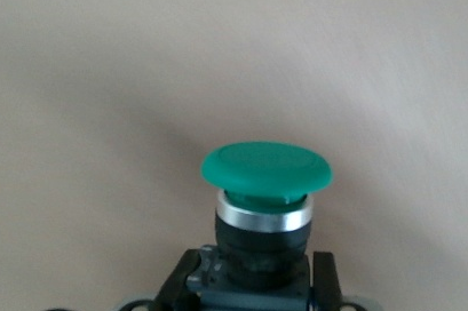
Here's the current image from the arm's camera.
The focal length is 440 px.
the green button, width
Give it in m. Leave out the unit.
0.038
Find the distance between the green button and the camera. Give it in m. Leave out the unit.
0.127
